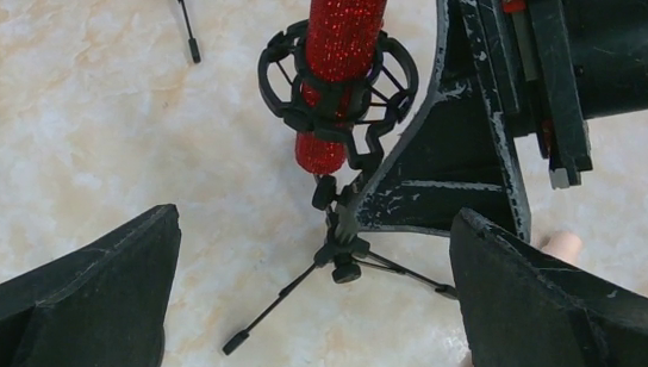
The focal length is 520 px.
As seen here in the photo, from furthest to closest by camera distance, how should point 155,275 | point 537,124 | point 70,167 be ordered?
point 70,167 > point 537,124 > point 155,275

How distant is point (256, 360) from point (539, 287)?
35.7 centimetres

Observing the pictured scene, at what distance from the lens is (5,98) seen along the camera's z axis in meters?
0.462

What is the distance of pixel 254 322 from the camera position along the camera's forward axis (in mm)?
417

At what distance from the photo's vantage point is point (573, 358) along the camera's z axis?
0.266 feet

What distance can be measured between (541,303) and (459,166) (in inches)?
4.64

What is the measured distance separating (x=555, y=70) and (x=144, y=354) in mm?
161

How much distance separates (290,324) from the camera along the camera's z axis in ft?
1.403

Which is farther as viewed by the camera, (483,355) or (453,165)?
(453,165)

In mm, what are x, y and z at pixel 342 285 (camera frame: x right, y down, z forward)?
(15, 86, 443)

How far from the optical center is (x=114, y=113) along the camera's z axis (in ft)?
1.542

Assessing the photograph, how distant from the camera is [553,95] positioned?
188 millimetres

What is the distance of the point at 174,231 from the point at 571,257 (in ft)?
1.313

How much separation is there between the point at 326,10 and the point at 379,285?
0.880 ft

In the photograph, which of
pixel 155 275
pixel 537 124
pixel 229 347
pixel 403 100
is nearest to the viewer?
pixel 155 275

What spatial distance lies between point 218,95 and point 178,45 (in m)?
0.070

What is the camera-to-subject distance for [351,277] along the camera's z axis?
389mm

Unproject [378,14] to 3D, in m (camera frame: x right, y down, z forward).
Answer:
(0.027, -0.083, 0.250)

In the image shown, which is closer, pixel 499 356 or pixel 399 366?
pixel 499 356

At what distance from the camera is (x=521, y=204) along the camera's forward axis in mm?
188

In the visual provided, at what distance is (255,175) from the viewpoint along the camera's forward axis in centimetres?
46.6

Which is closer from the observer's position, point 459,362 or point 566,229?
point 459,362

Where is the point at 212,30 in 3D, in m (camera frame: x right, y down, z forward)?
(-0.113, -0.156, 0.512)
